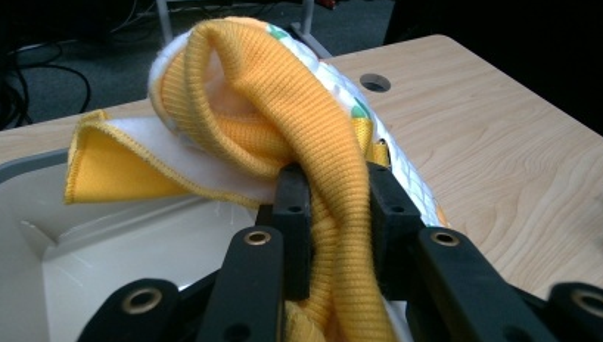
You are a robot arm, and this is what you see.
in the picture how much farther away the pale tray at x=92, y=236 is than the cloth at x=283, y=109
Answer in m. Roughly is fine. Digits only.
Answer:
0.19
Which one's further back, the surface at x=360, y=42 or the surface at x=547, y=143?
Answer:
surface at x=360, y=42
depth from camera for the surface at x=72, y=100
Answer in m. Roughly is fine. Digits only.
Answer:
1.30
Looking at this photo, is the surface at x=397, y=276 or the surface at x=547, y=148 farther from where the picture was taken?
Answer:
surface at x=547, y=148
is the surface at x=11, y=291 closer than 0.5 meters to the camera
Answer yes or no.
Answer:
yes
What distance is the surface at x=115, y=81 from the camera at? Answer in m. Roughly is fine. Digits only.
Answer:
1.40
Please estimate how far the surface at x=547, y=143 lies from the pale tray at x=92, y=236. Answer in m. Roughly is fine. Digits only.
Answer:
0.57
